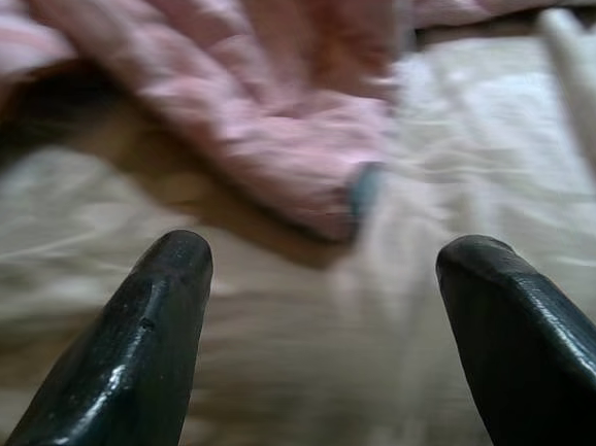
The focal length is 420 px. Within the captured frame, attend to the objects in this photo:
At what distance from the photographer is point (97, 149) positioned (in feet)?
0.693

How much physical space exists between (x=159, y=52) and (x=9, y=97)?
0.231 feet

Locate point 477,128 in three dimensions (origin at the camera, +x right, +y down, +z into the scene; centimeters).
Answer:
(11.2, -5.9, 25.9)

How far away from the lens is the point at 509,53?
317 mm

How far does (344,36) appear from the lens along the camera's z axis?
25.0 centimetres

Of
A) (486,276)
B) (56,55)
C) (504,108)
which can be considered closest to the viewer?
(486,276)

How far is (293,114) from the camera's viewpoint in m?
0.218

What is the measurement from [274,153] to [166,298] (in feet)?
0.428

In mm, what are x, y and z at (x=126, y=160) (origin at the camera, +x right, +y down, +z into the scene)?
(-87, -32, 210)

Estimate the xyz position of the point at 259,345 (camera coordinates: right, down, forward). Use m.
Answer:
(-0.016, 0.051, 0.171)

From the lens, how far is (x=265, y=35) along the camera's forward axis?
24.3 centimetres

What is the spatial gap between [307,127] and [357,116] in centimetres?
3.2

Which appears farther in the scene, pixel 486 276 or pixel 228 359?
pixel 228 359

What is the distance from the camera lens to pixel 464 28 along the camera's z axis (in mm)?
335

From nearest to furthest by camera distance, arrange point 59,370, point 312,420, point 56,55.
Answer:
point 59,370 → point 312,420 → point 56,55

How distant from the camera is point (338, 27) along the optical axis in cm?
25.0

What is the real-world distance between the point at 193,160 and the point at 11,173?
0.085m

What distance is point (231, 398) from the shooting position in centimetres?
16.7

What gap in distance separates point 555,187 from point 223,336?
0.194 meters

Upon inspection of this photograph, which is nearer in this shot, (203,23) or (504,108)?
(203,23)

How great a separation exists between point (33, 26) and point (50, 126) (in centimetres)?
4.7

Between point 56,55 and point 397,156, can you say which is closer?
point 56,55

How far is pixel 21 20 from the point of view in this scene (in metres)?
0.199
